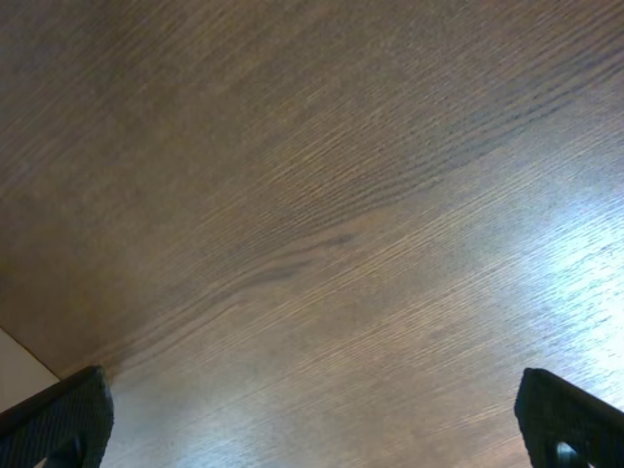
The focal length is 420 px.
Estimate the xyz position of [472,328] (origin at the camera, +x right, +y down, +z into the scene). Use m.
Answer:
(0.121, 0.071, 0.316)

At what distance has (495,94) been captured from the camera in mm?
266

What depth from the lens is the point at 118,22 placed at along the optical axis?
11.11 inches

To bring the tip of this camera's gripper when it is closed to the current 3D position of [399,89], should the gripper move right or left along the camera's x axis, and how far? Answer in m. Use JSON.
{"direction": "right", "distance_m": 0.056}

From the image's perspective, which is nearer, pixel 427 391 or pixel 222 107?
pixel 222 107

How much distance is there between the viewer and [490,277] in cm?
30.3

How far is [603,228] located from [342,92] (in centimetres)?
19.9

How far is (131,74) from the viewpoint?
0.29 metres

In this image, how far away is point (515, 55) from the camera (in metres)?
0.26

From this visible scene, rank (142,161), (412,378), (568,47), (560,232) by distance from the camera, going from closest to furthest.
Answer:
(568,47), (560,232), (142,161), (412,378)

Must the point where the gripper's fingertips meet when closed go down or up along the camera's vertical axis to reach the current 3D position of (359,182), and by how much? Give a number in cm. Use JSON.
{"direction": "up", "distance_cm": 7.0}

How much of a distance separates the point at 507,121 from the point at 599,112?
56mm

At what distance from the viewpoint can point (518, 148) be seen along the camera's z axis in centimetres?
27.4

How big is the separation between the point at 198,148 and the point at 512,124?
0.701ft

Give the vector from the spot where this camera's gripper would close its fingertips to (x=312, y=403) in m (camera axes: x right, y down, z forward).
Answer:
(0.000, 0.108, 0.260)

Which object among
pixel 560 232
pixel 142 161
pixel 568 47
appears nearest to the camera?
pixel 568 47

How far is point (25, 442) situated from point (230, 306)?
27.0 centimetres

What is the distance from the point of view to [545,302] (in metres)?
0.30

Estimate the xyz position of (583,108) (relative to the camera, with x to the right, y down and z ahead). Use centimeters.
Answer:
(17.1, -7.9, 26.2)

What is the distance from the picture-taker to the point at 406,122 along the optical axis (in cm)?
27.8

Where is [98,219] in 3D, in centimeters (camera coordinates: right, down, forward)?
(-16.6, -1.2, 32.8)

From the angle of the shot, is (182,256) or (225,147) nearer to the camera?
(225,147)

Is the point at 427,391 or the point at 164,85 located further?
the point at 427,391

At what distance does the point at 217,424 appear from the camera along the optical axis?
37.4 cm

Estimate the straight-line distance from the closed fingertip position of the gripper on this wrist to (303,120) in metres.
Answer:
0.22

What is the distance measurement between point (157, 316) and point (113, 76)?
0.612 feet

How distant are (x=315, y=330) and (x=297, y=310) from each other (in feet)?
0.07
